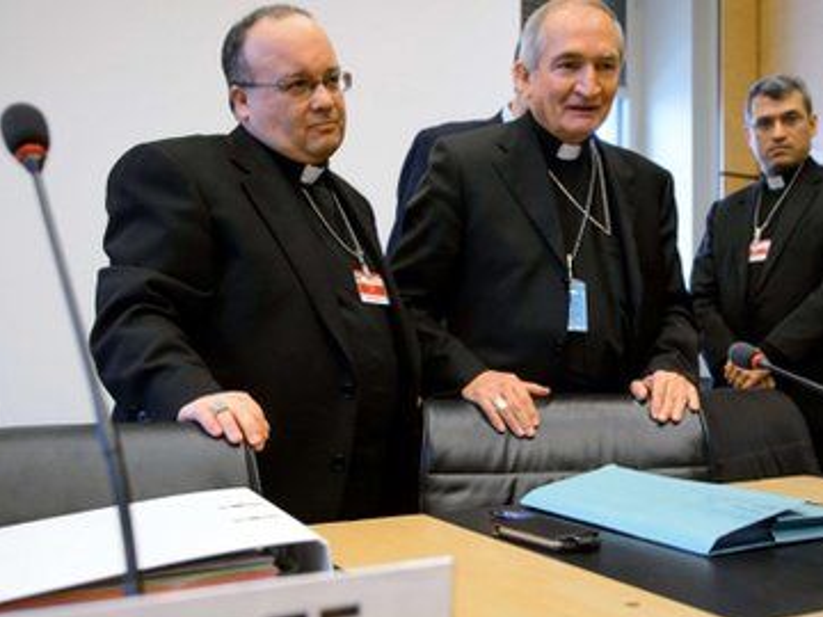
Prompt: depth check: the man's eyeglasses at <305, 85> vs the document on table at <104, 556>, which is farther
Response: man's eyeglasses

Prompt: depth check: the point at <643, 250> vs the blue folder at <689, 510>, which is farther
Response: point at <643, 250>

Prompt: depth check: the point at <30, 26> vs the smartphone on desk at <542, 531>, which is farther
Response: point at <30, 26>

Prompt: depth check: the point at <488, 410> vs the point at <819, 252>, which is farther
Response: point at <819, 252>

